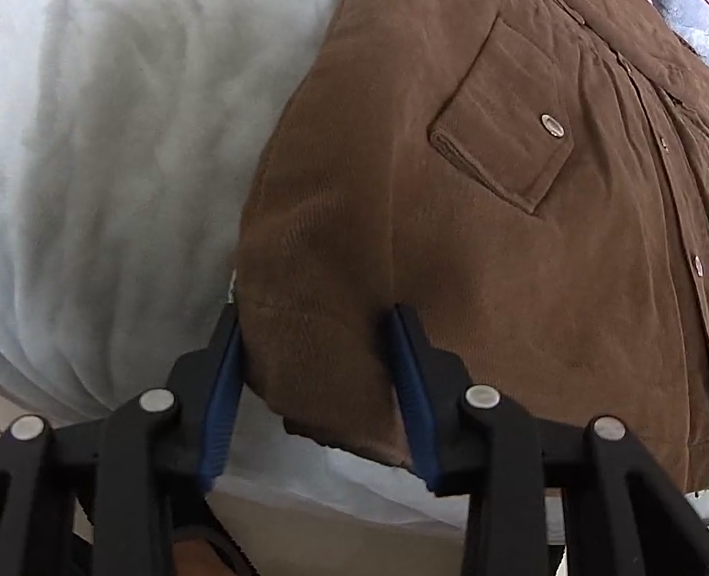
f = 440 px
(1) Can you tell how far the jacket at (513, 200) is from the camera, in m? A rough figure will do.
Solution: 0.17 m from the camera.
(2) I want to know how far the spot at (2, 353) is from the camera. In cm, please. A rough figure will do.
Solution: The camera is 11 cm from the spot at (2, 353).
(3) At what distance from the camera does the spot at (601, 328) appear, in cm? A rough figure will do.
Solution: Somewhere near 17 cm.
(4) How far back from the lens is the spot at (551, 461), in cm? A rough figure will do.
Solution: The depth is 7 cm.
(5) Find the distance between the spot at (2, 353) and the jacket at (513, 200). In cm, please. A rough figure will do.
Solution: ~20 cm
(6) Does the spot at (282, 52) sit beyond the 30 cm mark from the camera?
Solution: no
